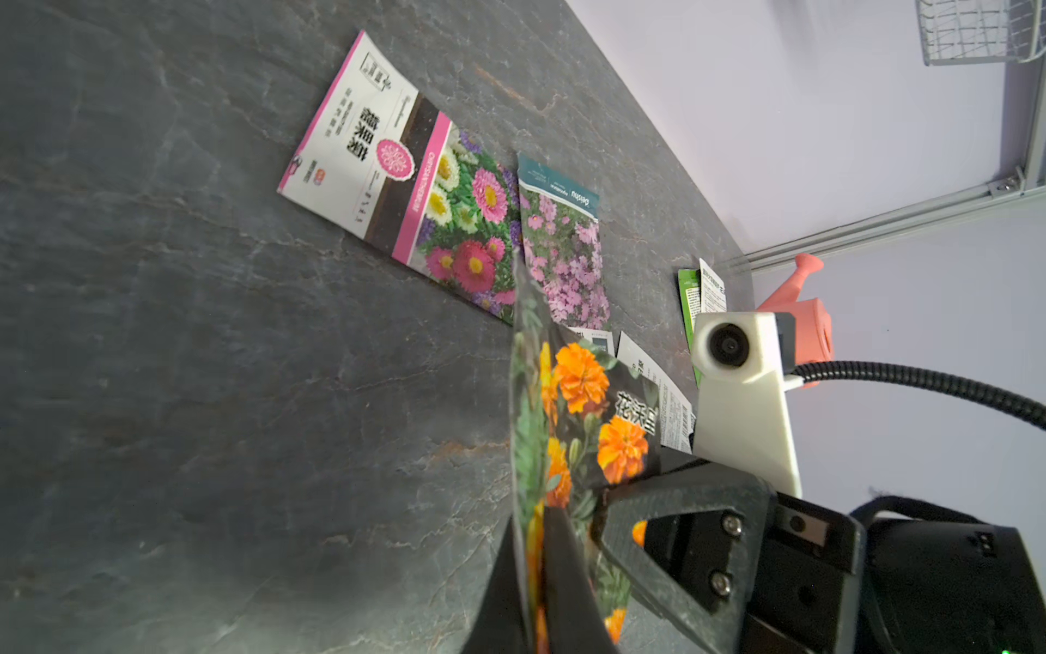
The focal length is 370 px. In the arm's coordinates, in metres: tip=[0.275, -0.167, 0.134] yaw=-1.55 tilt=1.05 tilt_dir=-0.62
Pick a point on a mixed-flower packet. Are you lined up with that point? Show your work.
Mixed-flower packet: at (387, 169)
Where the gripper would land if lowered straight down: (350, 492)
Gap right in the image ≈ -0.003 m
Gap up in the image ≈ 0.166 m
Image right, in the arm's axes = (cos(yaw), sin(yaw)) = (cos(-1.55), sin(-1.55)) = (0.021, -1.000)
Image up, in the arm's axes = (-sin(yaw), cos(yaw)) = (1.000, 0.021)
Move = gap right · image right + gap up · image up = -0.003 · (0.021, -1.000) + 0.166 · (1.000, 0.021) = (0.166, 0.006) m
Target = tip + move = (0.275, -0.167) + (0.166, 0.006) = (0.441, -0.161) m
Length of the move = √(0.166² + 0.006²) = 0.166 m
Lined up (within 0.02 m)? 0.166 ≥ 0.02, so no
